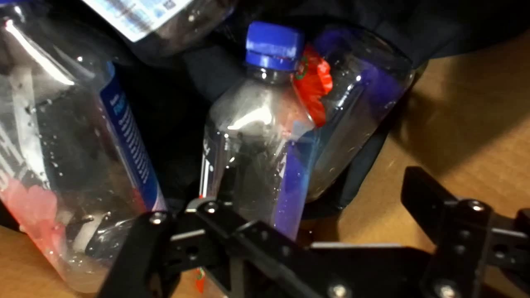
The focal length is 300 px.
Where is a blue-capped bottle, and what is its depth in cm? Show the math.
Location: (260, 138)
Endpoints: (209, 114), (317, 138)
Apparent size = sqrt((317 - 209)^2 + (138 - 114)^2) = 111 px
Actual size: about 6.3 cm
Distance from the camera = focal length * actual size / apparent size = 300 * 6.3 / 111 = 17.0 cm
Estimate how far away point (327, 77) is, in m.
0.196
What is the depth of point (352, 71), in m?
0.201
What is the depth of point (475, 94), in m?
0.185
